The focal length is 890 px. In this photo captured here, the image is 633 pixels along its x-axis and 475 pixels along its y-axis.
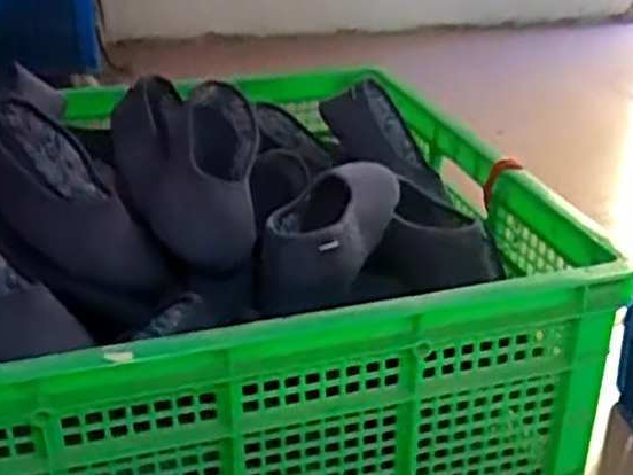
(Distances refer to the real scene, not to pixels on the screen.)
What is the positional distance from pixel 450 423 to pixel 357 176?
0.917 ft

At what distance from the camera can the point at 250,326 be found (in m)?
0.68

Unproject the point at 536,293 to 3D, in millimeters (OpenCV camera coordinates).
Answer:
(186, 47, 750)

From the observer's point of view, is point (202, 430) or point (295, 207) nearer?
point (202, 430)

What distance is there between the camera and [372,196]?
90.6 cm

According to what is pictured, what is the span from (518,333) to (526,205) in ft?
0.71

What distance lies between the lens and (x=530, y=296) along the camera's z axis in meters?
0.75

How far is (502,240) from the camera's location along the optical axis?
974 millimetres

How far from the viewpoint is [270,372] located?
695mm

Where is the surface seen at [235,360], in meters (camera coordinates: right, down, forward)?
(-0.061, 0.093, 0.672)

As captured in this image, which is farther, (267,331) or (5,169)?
(5,169)

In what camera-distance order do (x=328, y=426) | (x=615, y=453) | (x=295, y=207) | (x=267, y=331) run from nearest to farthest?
(x=267, y=331), (x=328, y=426), (x=295, y=207), (x=615, y=453)

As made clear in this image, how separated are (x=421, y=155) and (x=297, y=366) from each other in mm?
529

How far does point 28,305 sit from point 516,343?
0.42m

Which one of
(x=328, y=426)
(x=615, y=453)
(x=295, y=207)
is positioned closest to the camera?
(x=328, y=426)

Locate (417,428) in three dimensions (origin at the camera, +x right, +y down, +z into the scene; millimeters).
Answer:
(90, 169, 785)

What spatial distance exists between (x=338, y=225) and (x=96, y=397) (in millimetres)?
261

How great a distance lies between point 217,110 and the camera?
3.217 ft

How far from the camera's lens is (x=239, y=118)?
98.5 centimetres

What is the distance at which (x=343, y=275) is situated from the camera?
0.83 meters

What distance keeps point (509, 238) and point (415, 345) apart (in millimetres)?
284

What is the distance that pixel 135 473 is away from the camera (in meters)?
0.72

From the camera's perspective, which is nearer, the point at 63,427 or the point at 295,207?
the point at 63,427
